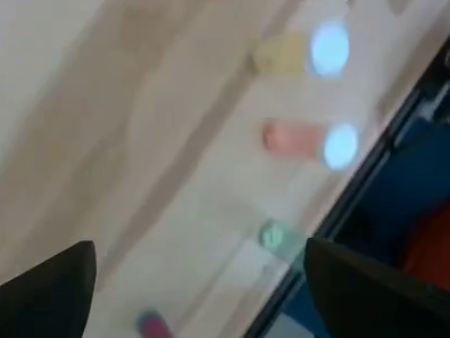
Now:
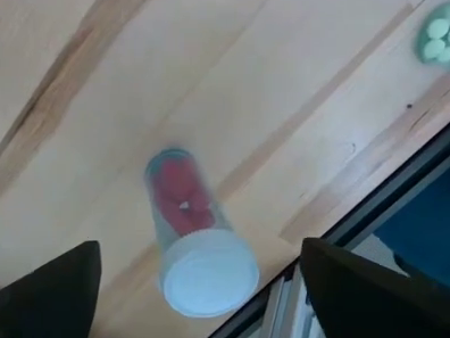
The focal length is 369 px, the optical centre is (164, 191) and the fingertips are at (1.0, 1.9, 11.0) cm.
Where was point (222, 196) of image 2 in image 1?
[177, 332]
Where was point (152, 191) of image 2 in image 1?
[141, 337]
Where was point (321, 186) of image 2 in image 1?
[234, 308]
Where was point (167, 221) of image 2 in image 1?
out of view
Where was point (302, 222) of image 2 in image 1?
[225, 335]
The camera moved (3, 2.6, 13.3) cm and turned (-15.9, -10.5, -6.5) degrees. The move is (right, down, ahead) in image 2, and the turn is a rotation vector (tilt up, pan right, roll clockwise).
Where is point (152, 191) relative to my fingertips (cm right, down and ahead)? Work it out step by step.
In image 1: (141, 337)
Lens distortion: small
Corrected for the turn = (141, 337) rotated by (15.9, 10.5, 6.5) degrees = (199, 228)
Parallax in x = 199 − 152 = 47 px
Pixels from centre = 199 − 164 = 35 px
Depth = (focal length × move right − pixels from centre × move ahead) ÷ parallax = (369 × 3 − 35 × 13.3) ÷ 47 = (1107 − 465.5) ÷ 47 = 641.5 ÷ 47 = 13.6 cm
Right of the camera = (x − centre x) × depth ÷ focal length = (152 − 164) × 13.6 ÷ 369 = -0.4 cm
Down from the camera = (y − centre y) × depth ÷ focal length = (191 − 191) × 13.6 ÷ 369 = 0.0 cm
From the fingertips = (right, down, depth) − fingertips = (-0.4, 0.0, 13.6) − (1.0, 1.9, 11.0) = (-1.4, -1.9, 2.6) cm
Would the fingertips close on that exact spot? no
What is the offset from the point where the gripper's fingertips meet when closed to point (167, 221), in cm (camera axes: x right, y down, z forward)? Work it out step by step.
In image 1: out of view, so can't triangulate
Depth by eye ≈ 11.1 cm
Right of the camera = (x − centre x) × depth ÷ focal length = (167 − 164) × 11.1 ÷ 369 = 0.1 cm
Down from the camera = (y − centre y) × depth ÷ focal length = (221 − 191) × 11.1 ÷ 369 = 0.9 cm
From the fingertips = (right, down, depth) − fingertips = (0.1, 0.9, 11.1) − (1.0, 1.9, 11.0) = (-0.9, -1.0, 0.1) cm
Would the fingertips close on that exact spot? yes
